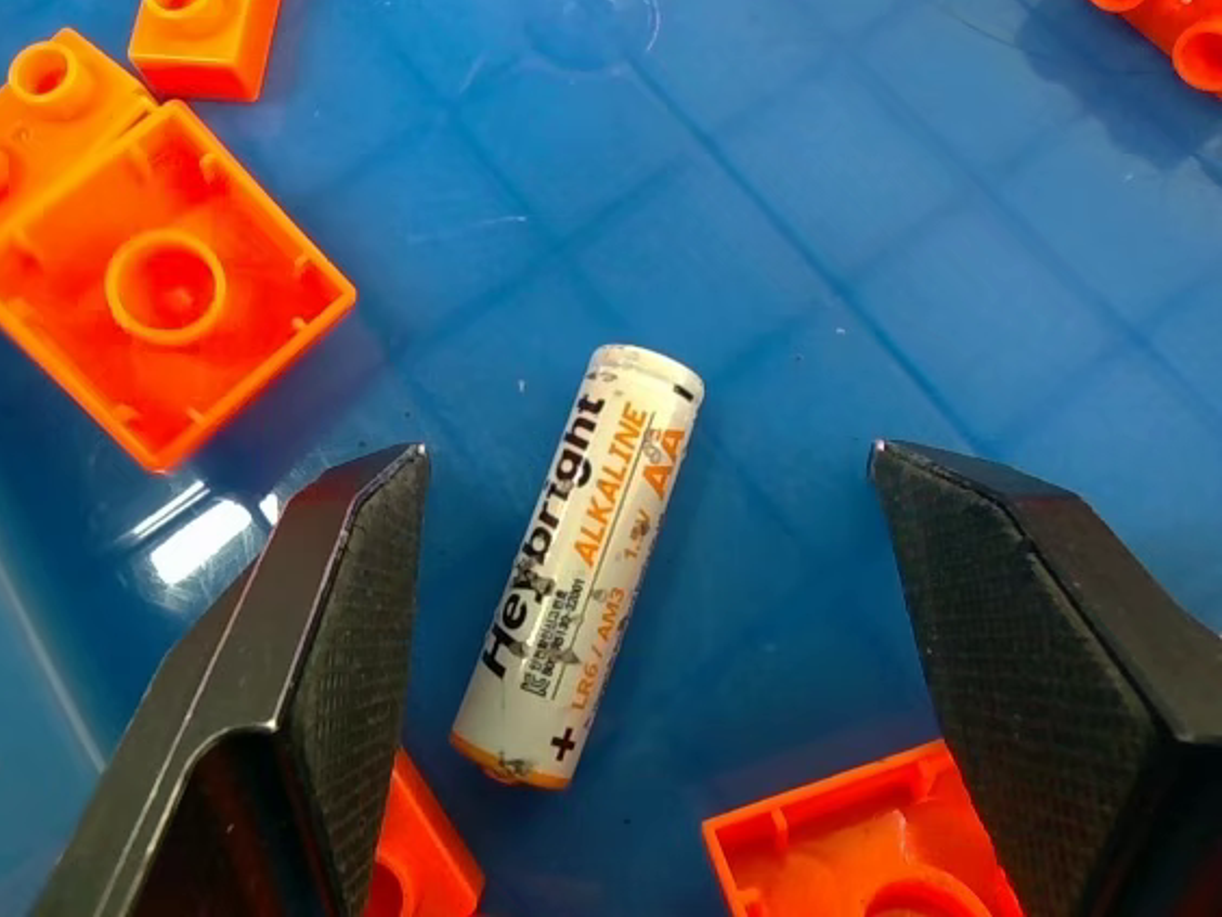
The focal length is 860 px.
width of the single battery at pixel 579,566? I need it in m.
0.015 meters
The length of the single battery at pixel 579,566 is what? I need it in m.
0.054 meters
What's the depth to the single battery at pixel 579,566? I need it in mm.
100 millimeters
